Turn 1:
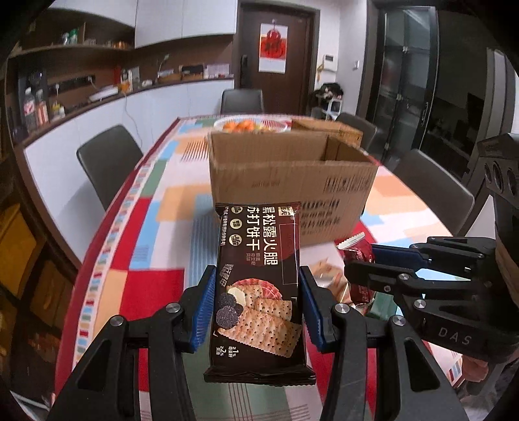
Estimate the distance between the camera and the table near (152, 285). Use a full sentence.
In camera coordinates, the table near (152, 285) has a depth of 9.8 inches.
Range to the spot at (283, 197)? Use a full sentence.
The estimated depth of the spot at (283, 197) from the camera is 9.4 inches.
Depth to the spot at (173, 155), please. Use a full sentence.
The depth of the spot at (173, 155) is 23.0 inches.
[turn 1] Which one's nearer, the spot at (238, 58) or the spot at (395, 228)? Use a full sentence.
When the spot at (238, 58) and the spot at (395, 228) are compared by distance to the camera, the closer is the spot at (395, 228).
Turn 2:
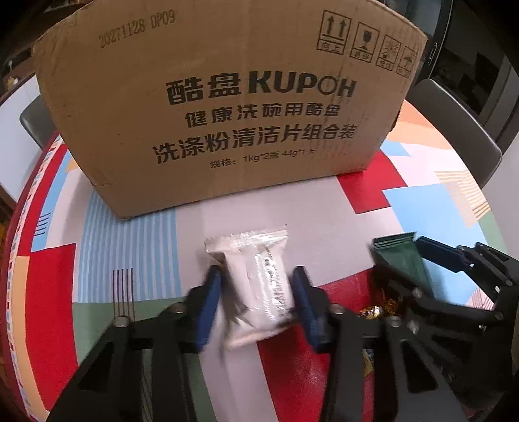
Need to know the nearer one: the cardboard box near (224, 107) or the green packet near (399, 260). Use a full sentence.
Of the cardboard box near (224, 107) and the green packet near (399, 260), the camera is closer to the cardboard box.
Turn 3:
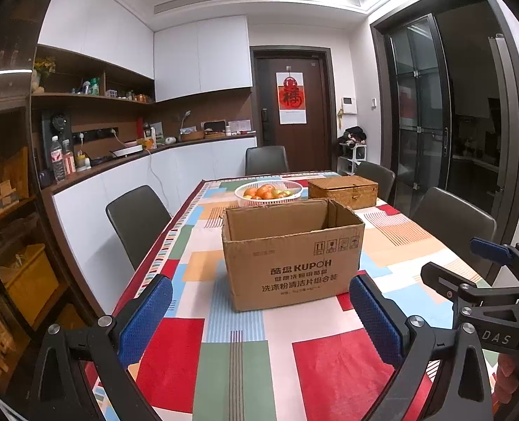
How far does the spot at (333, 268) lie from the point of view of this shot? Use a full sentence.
The depth at the spot at (333, 268) is 13.3 inches.
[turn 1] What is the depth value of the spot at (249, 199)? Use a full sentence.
The estimated depth of the spot at (249, 199) from the camera is 9.0 inches.
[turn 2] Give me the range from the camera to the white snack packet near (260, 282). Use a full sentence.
The range from the camera to the white snack packet near (260, 282) is 3.9 inches.
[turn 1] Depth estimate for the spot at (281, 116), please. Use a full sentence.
The spot at (281, 116) is at a depth of 43.4 inches.
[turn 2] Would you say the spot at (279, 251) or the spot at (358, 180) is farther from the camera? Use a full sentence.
Between the spot at (358, 180) and the spot at (279, 251), the one that lies farther from the camera is the spot at (358, 180).
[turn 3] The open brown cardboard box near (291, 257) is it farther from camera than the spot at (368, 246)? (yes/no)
no
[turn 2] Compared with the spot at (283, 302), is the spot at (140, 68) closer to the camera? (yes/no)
yes
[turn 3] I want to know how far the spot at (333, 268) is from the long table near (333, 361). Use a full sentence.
The spot at (333, 268) and the long table near (333, 361) are 6.2 inches apart.
